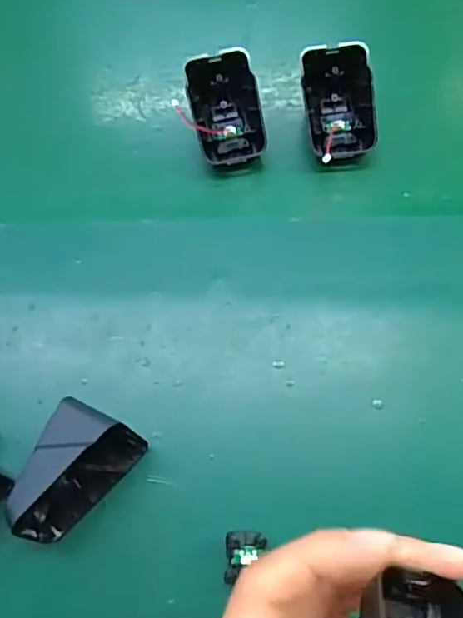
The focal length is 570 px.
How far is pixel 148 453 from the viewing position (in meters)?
0.306

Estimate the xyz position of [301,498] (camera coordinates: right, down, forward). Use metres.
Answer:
(0.036, 0.098, 0.293)

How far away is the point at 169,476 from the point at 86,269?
13.7cm

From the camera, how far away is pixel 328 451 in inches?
11.82

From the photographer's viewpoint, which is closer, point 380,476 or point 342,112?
point 380,476

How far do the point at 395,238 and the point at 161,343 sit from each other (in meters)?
0.155

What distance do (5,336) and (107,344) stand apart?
0.062 metres

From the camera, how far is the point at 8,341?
0.337 m

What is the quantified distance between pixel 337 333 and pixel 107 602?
0.607 ft

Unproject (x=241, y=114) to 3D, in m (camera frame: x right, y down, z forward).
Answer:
(0.007, -0.130, 0.384)

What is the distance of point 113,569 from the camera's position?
0.949 feet

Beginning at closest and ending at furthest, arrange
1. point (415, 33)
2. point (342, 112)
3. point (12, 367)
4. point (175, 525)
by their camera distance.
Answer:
point (175, 525) < point (12, 367) < point (342, 112) < point (415, 33)

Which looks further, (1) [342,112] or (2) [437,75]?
(2) [437,75]

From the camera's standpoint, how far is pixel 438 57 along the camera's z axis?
943 millimetres

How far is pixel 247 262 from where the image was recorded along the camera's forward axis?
346 mm

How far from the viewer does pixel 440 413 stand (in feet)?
0.993

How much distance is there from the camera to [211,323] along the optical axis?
1.085 ft

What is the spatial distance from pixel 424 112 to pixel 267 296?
805mm

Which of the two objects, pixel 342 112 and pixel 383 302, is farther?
pixel 342 112

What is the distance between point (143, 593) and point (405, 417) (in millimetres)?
162

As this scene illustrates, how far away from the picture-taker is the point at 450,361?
314 mm

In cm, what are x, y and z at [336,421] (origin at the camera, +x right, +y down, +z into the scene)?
(5.7, 6.1, 30.6)

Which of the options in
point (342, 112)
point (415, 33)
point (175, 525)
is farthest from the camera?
point (415, 33)
